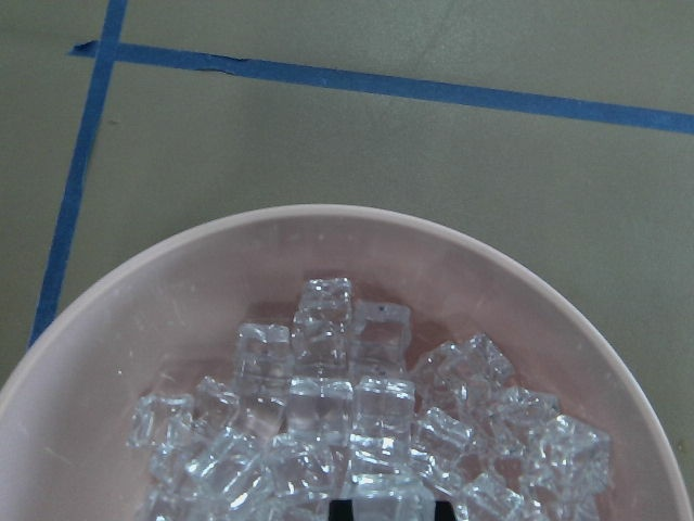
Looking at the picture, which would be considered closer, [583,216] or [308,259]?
[308,259]

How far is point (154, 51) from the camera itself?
10.25 inches

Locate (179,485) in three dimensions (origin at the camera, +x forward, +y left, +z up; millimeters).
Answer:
(190, 64, -86)

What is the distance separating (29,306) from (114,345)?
0.111 meters

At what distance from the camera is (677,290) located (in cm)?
24.1

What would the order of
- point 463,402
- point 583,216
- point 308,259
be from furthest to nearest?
point 583,216
point 463,402
point 308,259

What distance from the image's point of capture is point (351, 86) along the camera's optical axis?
25.6 cm

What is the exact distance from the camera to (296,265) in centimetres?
17.6

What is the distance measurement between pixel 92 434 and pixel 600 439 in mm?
172

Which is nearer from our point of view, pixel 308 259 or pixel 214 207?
pixel 308 259

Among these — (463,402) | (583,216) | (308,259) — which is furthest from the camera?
(583,216)

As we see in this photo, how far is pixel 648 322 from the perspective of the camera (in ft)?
0.785

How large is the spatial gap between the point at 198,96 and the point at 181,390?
0.147 meters

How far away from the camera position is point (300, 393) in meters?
0.199

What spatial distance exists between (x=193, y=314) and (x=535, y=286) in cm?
11.7

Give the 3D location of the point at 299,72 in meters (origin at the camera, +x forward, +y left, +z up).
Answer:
(0.258, 0.025, 0.096)

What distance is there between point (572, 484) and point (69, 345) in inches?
6.48

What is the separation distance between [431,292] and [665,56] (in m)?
0.193

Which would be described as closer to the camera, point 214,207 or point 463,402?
point 463,402

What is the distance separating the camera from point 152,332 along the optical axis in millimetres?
176

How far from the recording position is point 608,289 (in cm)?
24.1

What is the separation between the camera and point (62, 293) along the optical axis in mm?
245

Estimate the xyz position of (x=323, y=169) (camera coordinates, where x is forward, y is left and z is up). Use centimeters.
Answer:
(25.1, 1.2, 4.5)
